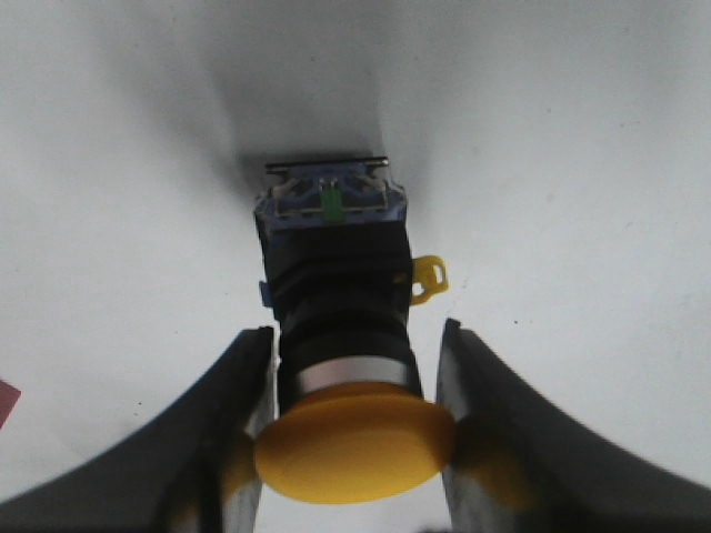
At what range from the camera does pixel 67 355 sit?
196 millimetres

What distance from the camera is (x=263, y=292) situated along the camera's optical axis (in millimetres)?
130

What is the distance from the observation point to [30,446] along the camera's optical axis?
0.23m

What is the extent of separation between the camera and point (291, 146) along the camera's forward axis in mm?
143

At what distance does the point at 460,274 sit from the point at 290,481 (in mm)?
92

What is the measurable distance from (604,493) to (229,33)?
114 millimetres

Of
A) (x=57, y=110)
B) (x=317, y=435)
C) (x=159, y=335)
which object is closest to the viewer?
(x=317, y=435)

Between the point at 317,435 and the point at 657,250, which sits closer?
the point at 317,435

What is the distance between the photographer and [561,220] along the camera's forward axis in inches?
6.18

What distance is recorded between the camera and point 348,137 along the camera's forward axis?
0.463ft

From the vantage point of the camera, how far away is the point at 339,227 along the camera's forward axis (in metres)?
0.12

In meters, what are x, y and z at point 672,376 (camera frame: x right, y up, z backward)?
(0.115, -0.049, -0.200)

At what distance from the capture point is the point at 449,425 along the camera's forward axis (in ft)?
0.32

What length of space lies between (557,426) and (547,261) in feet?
0.32

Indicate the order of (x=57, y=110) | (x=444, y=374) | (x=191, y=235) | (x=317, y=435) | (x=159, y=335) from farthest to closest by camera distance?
(x=159, y=335)
(x=191, y=235)
(x=57, y=110)
(x=444, y=374)
(x=317, y=435)

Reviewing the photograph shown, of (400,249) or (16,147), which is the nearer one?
(400,249)

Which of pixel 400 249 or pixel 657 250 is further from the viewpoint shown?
pixel 657 250

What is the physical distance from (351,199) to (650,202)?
3.47 inches

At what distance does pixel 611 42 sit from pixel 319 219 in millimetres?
78

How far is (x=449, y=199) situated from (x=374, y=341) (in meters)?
0.06

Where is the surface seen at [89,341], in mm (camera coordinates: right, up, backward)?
(-93, -35, -191)

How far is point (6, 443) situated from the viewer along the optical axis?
0.762 feet

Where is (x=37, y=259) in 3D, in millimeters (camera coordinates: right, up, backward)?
(-98, -5, -169)
